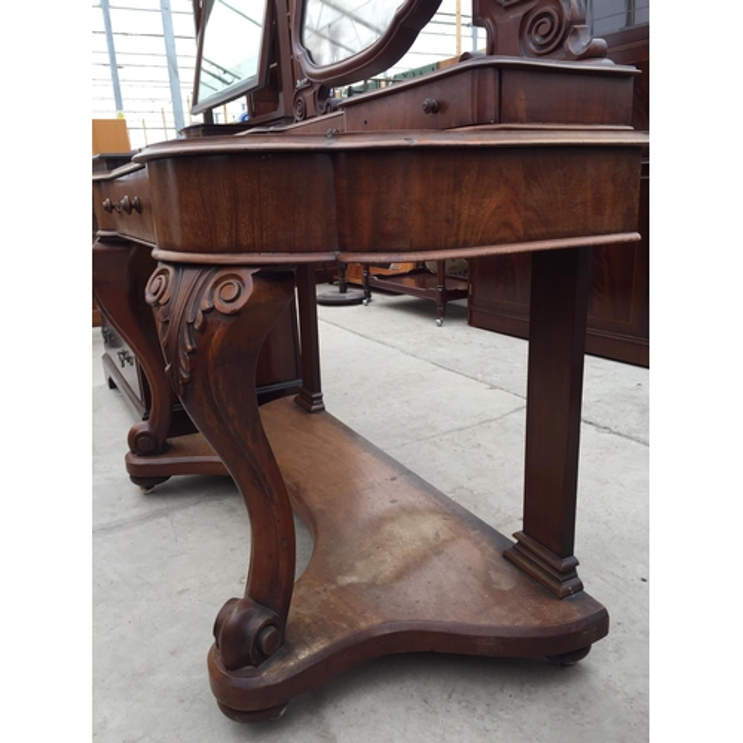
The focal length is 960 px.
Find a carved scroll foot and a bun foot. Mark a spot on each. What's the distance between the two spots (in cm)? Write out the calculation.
Carved scroll foot: pixel (232, 427), depth ≈ 118.5 cm
Bun foot: pixel (253, 714), depth ≈ 125.2 cm
Difference in the image plane ≈ 37.8 cm
Depth difference = 125.2 - 118.5 = 6.7 cm
Total distance = √(difference in the image plane² + depth difference²) = √(37.8² + 6.7²) = 38.4 cm
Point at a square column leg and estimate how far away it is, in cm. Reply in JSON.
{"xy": [555, 418], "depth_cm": 137.8}
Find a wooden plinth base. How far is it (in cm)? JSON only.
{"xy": [390, 572], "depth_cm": 145.1}
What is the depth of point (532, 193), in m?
1.107
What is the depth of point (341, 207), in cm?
108.6
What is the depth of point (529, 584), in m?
1.411
